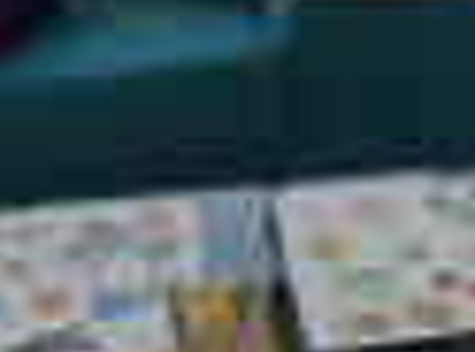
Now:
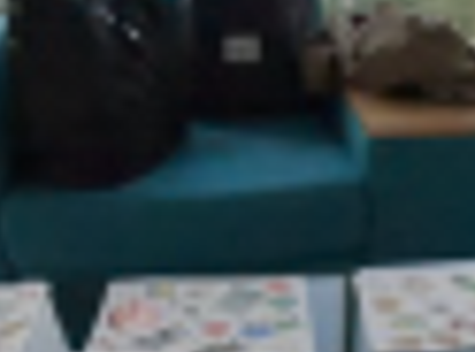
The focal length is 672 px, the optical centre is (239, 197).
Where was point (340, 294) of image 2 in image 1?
[258, 224]
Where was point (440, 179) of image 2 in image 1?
[388, 52]
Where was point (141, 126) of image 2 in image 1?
out of view
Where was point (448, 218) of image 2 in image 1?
[397, 102]
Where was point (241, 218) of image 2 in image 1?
[123, 108]
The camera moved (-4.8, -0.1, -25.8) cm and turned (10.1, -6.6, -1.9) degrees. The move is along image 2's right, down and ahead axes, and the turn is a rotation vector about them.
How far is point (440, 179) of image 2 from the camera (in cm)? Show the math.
Same point in image 1: (388, 52)
Lens distortion: too large to triangulate
Depth by eye: about 102.7 cm
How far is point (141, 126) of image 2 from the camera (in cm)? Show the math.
Same point in image 1: out of view, so can't triangulate
Depth by eye: about 109.7 cm
